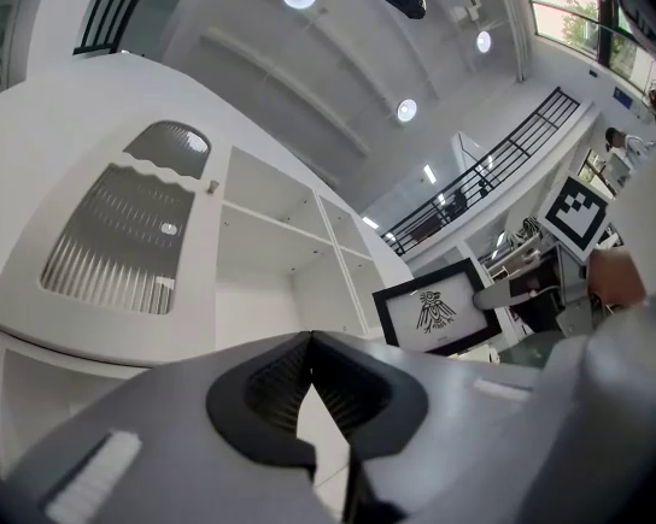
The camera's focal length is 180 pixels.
sensor-to-spot at (357, 274) distance - 34.0 inches
the spot at (331, 168) behind the spot at (250, 328) (depth) - 152.4 inches
distance from the spot at (250, 328) to the spot at (331, 168) - 184.9 inches
distance from camera to the spot at (388, 333) - 9.4 inches
distance from the spot at (320, 140) to the spot at (388, 333) - 179.1 inches
farther item, the spot at (320, 140) vs the spot at (358, 157) - The spot at (358, 157)
depth to the spot at (304, 349) - 4.0 inches
